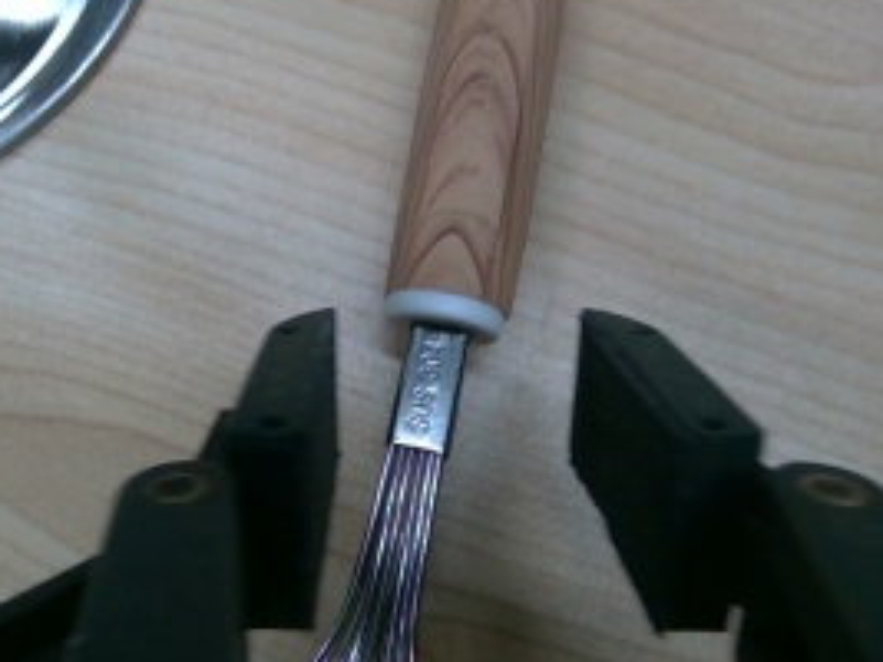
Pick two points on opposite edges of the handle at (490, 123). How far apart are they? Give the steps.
Physical span ≈ 2.2 cm
Opposite edges: (421, 111), (541, 133)
Span in pixels = √((541 − 421)² + (133 − 111)²) = 122 px
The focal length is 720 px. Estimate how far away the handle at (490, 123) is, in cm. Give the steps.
Distance from the camera = focal length × physical span ÷ span in pixels = 720 × 2.2 ÷ 122 = 13.0 cm
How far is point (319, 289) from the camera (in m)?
0.135
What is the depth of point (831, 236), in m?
0.138
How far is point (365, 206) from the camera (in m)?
0.138
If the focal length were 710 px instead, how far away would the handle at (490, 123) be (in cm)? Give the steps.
Distance from the camera = focal length × physical span ÷ span in pixels = 710 × 2.2 ÷ 122 = 12.8 cm
